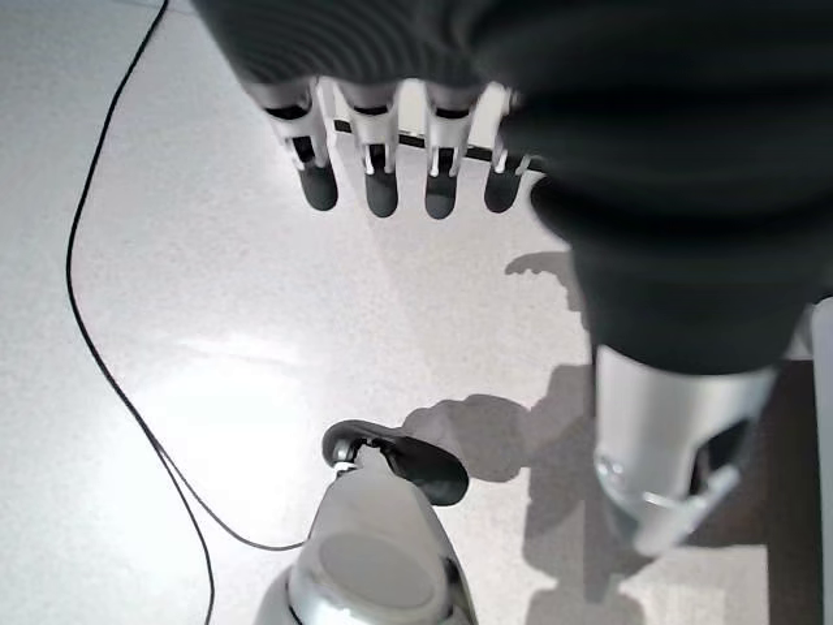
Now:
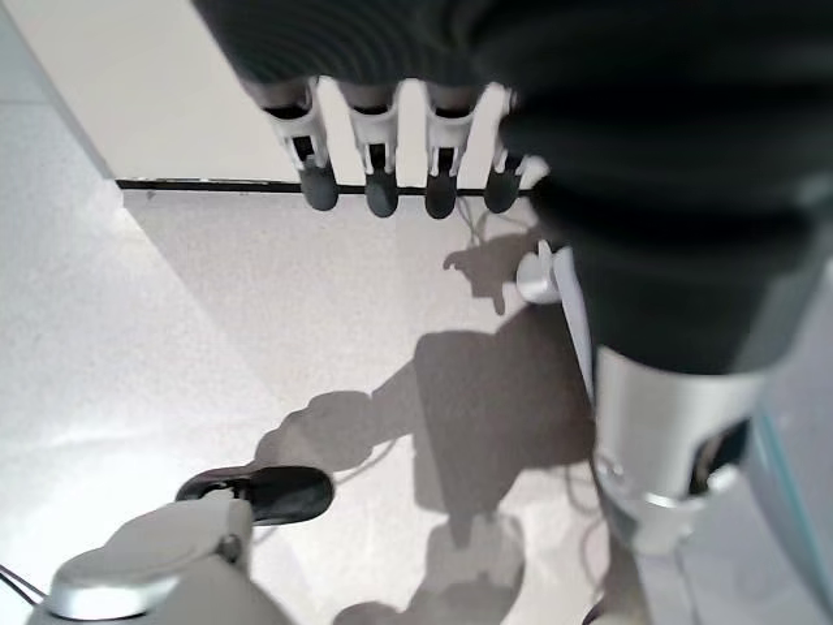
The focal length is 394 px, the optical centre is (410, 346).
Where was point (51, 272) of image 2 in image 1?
[266, 196]
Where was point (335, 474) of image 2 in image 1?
[471, 468]
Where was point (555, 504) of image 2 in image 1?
[708, 596]
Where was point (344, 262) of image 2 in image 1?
[535, 245]
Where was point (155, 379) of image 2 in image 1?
[329, 319]
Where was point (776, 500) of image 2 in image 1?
out of view
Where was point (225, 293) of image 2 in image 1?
[409, 252]
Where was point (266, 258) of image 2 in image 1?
[456, 224]
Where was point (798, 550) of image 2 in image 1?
out of view
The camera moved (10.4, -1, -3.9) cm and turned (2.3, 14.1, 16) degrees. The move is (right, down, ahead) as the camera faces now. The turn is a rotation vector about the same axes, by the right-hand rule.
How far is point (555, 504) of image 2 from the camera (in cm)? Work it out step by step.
Same point in image 1: (708, 596)
Lens distortion: small
Without the rotation = (708, 596) rotated by (-2.3, -14.1, -16) degrees = (631, 510)
Shift in x = 631 - 555 = 76 px
Pixels from centre = 631 - 410 = 221 px
Depth = (focal length * move right - pixels from centre * move ahead) / shift = (394 * 10.4 - 221 * (-3.9)) / 76 = (4097.6 - (-861.9)) / 76 = 4959.5 / 76 = 65.3 cm
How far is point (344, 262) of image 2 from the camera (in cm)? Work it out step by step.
Same point in image 1: (535, 245)
Lens distortion: small
Without the rotation = (535, 245) rotated by (-2.3, -14.1, -16) degrees = (406, 249)
Shift in x = 406 - 344 = 62 px
Pixels from centre = 406 - 410 = -4 px
Depth = (focal length * move right - pixels from centre * move ahead) / shift = (394 * 10.4 - (-4) * (-3.9)) / 62 = (4097.6 - 15.6) / 62 = 4082 / 62 = 65.8 cm
